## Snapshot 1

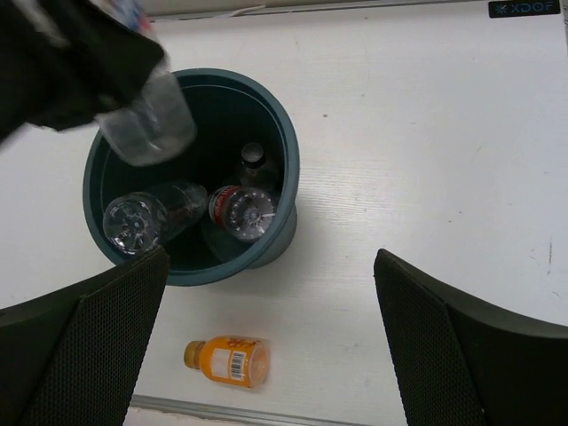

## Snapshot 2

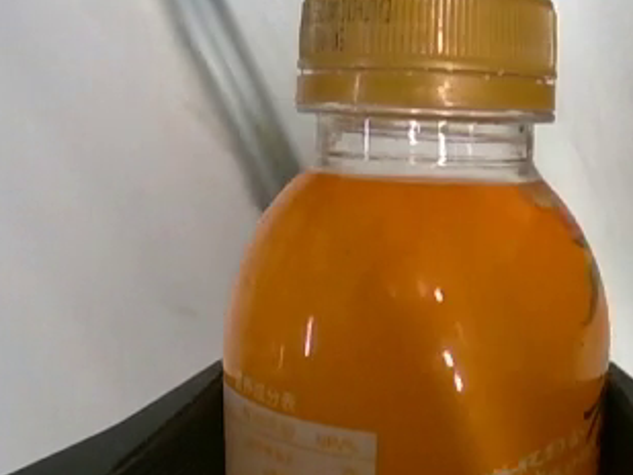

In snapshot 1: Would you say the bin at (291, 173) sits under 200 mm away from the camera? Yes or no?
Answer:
no
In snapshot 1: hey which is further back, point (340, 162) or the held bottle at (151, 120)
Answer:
point (340, 162)
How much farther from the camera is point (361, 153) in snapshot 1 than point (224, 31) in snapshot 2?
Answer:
279 mm
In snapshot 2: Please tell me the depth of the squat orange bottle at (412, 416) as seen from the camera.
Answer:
roughly 102 mm
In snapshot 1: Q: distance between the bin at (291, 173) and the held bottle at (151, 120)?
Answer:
roughly 130 mm
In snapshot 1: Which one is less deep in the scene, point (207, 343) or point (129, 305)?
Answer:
point (129, 305)
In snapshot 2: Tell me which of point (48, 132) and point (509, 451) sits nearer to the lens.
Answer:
point (509, 451)
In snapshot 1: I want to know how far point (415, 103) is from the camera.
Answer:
roughly 578 mm
